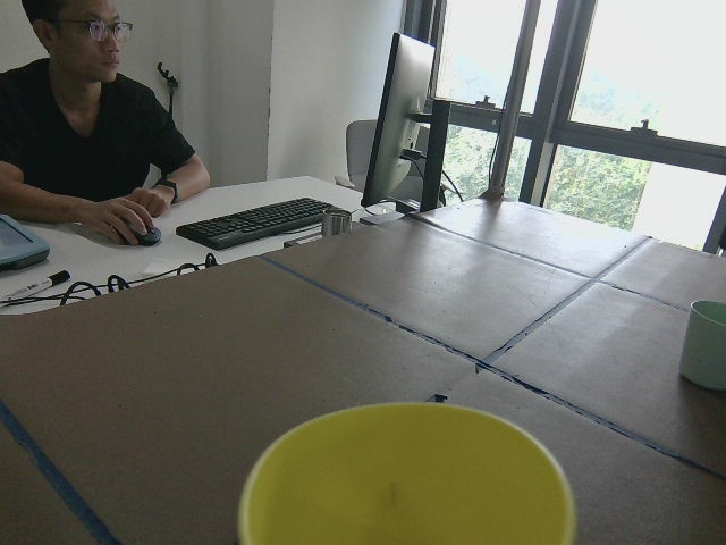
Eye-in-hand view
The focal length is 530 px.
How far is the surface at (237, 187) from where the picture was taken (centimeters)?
156.0 centimeters from the camera.
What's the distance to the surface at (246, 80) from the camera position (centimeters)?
Close to 226.6 centimeters.
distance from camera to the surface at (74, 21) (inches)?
It's 45.3 inches away.
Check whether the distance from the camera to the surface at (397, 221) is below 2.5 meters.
Yes.
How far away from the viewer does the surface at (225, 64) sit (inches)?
About 90.6 inches from the camera.
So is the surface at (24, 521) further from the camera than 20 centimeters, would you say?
Yes.
